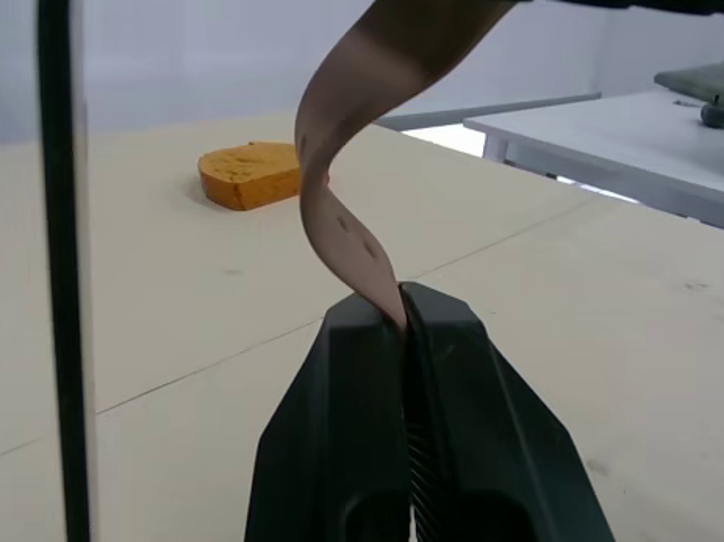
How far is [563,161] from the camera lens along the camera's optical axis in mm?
897

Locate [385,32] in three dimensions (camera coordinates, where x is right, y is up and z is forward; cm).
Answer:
(0.2, 2.6, 6.7)

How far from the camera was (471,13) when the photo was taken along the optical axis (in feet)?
0.21

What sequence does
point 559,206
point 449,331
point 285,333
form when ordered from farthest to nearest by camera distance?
point 559,206
point 285,333
point 449,331

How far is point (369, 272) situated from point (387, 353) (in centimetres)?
1.1

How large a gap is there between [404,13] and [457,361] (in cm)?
3.9

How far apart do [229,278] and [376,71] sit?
1.005 ft

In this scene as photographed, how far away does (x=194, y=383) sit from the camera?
269 millimetres

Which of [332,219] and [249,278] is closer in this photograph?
[332,219]

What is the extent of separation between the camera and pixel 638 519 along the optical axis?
224 mm

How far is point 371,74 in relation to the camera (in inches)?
2.65

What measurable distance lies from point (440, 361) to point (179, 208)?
1.374ft

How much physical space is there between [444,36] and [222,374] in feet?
0.77

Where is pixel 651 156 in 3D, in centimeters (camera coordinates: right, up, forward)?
(40.1, 15.8, 85.8)

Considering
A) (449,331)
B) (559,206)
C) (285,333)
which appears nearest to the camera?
(449,331)

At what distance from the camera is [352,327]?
0.250 ft

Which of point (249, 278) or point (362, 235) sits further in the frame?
point (249, 278)

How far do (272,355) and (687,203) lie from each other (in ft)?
2.17

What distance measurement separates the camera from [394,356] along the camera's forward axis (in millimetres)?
72

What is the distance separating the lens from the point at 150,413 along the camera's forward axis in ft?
0.82

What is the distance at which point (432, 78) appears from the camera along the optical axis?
0.07 m

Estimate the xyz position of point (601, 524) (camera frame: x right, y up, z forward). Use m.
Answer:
(0.023, -0.024, 0.061)
